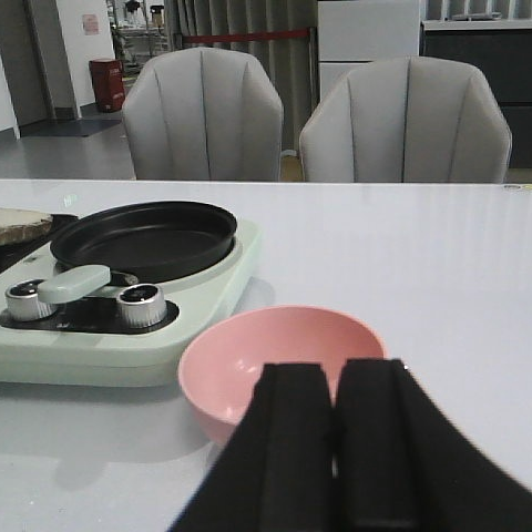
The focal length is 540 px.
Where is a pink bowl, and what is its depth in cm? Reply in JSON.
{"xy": [221, 365], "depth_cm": 37.6}
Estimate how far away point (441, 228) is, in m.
0.709
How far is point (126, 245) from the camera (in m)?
0.538
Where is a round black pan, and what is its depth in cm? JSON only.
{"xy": [160, 241], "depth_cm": 54.7}
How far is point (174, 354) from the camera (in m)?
0.373
